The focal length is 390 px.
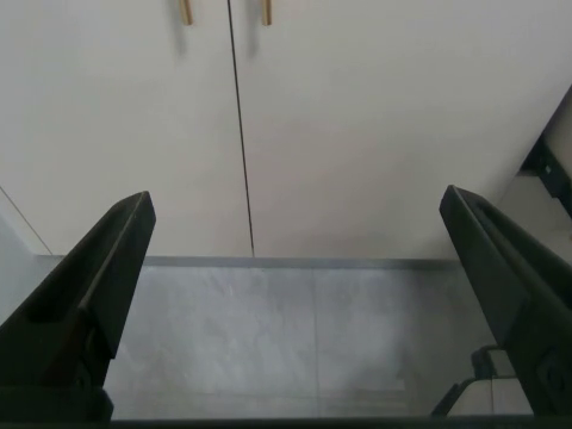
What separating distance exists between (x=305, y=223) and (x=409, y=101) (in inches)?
10.23

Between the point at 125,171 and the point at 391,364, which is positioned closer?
the point at 125,171

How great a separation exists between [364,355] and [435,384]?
12.9 centimetres

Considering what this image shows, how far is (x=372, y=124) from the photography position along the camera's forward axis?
51.1 centimetres

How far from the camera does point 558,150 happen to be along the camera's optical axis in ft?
1.734

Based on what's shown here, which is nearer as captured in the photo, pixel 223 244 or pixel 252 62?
pixel 252 62

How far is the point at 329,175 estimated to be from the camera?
0.578 metres

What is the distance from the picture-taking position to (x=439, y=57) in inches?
17.50

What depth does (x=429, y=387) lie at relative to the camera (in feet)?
2.220

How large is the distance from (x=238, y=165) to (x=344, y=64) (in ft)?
0.660

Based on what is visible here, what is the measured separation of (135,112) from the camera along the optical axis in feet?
1.594

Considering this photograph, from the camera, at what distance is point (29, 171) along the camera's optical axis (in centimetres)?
55.4

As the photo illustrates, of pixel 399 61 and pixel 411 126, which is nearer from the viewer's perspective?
pixel 399 61

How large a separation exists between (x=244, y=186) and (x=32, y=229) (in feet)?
1.282

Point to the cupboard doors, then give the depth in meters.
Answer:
(230, 107), 0.486 meters

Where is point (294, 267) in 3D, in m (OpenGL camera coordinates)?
(0.016, -0.113, -0.826)

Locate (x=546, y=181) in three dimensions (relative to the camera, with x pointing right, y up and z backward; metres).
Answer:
(0.356, 0.045, -0.542)

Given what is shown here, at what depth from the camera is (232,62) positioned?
1.449 feet
